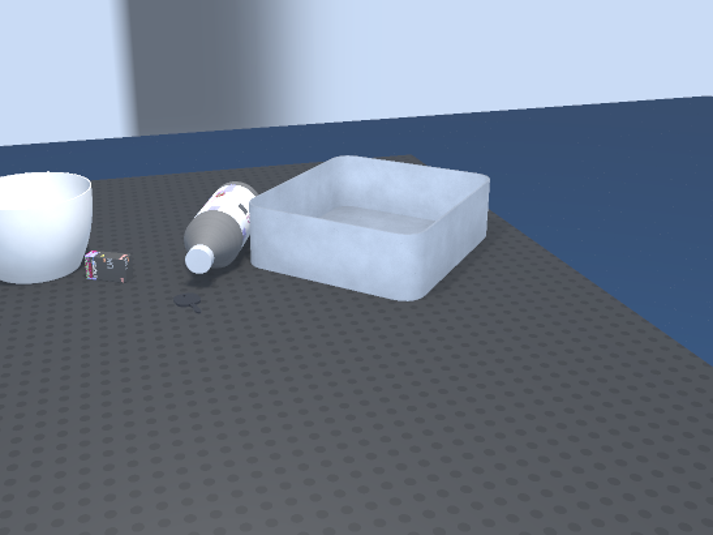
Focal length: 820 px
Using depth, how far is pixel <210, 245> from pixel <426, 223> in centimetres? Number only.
33
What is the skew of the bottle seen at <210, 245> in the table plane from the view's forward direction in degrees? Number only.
5
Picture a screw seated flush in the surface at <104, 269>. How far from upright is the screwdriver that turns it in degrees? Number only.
90
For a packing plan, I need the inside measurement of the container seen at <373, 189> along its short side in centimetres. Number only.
22
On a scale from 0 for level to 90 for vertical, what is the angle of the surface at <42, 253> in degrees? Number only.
76
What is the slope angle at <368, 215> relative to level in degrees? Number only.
1
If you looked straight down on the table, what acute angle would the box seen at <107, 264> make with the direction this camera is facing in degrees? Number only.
79
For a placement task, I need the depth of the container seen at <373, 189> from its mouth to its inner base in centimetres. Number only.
7
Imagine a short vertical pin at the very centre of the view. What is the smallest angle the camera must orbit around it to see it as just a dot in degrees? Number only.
67
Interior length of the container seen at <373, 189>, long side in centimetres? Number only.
25
